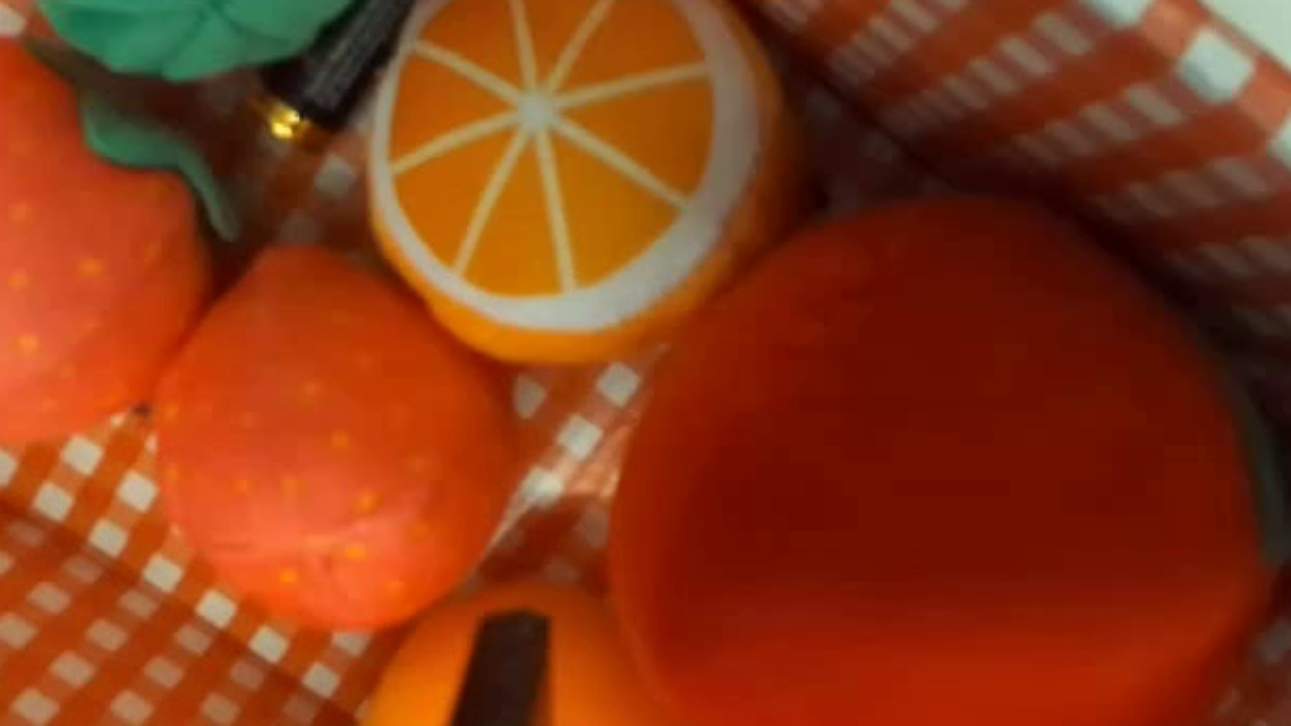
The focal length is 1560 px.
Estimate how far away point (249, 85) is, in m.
0.222
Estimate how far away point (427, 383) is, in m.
0.206
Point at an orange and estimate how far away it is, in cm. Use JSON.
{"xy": [582, 130], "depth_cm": 19.0}
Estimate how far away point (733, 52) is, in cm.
19.4
